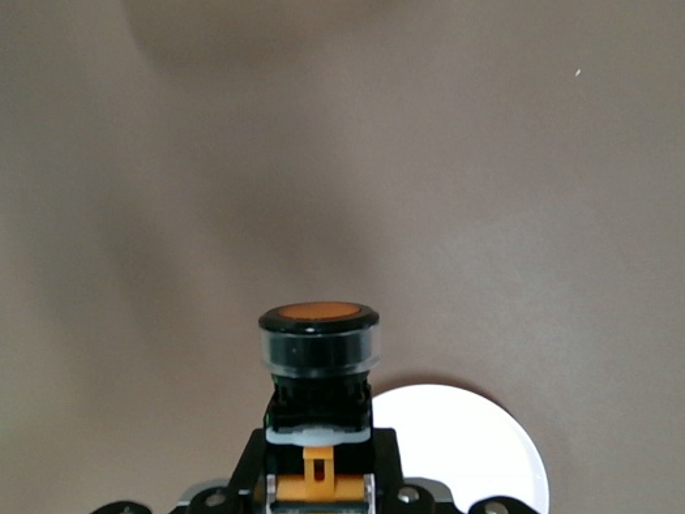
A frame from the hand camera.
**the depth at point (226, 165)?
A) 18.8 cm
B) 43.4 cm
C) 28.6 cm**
B

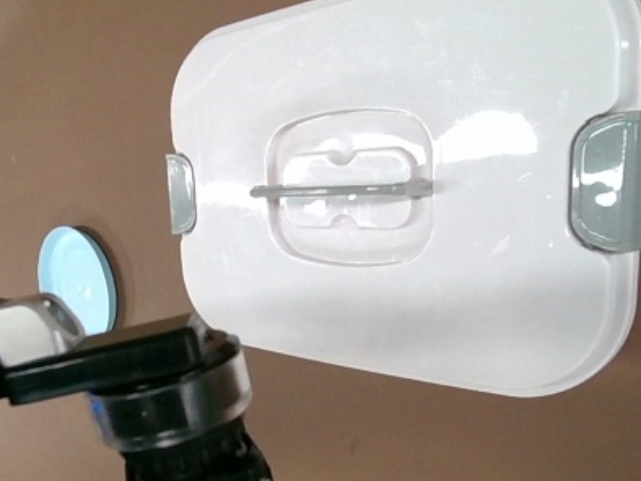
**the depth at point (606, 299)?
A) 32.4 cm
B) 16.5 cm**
A

